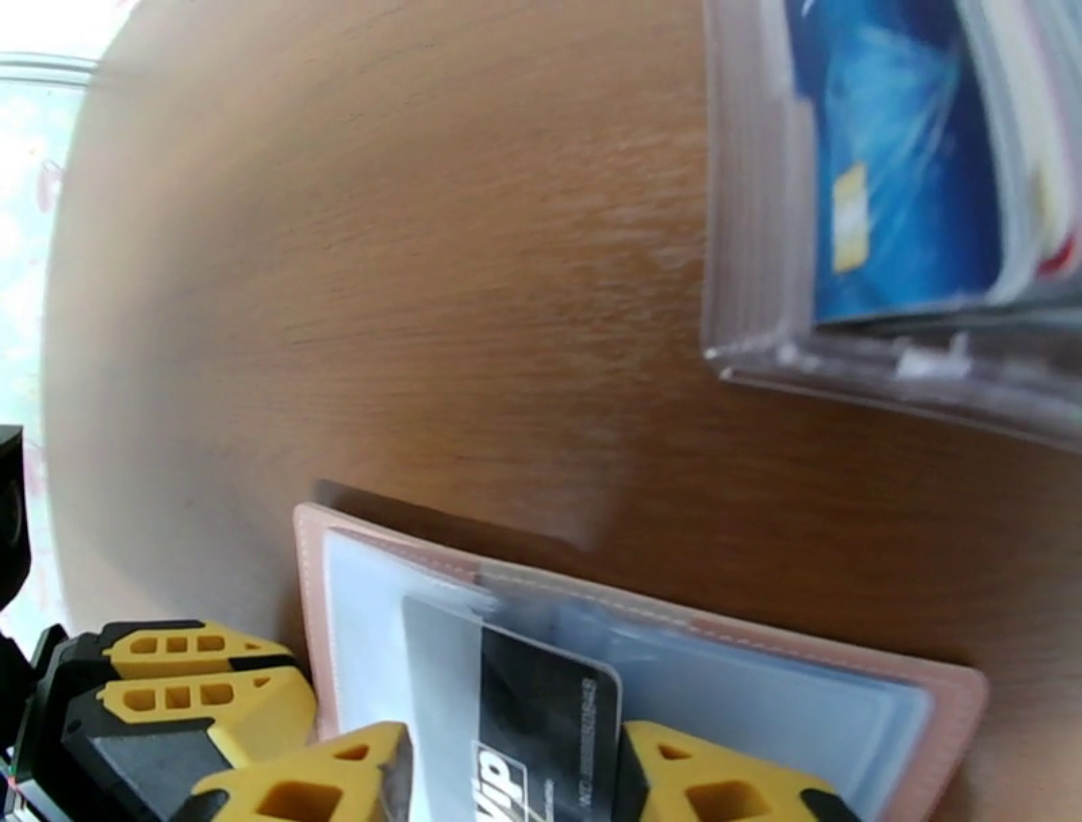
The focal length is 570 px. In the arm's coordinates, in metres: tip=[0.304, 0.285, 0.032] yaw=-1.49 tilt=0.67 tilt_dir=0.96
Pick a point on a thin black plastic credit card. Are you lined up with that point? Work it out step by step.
Thin black plastic credit card: at (541, 732)
Spot straight below the gripper: (559, 717)
Error right in the picture ≈ -0.004 m
Error up in the picture ≈ -0.005 m
Picture right, in the arm's axes = (cos(yaw), sin(yaw)) = (cos(-1.49), sin(-1.49)) = (0.081, -0.997)
Picture up, in the arm's axes = (-sin(yaw), cos(yaw)) = (0.997, 0.081)
Move = error right · picture right + error up · picture up = -0.004 · (0.081, -0.997) + (-0.005) · (0.997, 0.081) = (-0.005, 0.004) m
Target = tip + move = (0.304, 0.285) + (-0.005, 0.004) = (0.299, 0.289) m
Distance to move = √((-0.005)² + 0.004²) = 0.006 m
Lined up (within 0.02 m)? 0.006 < 0.02, so yes
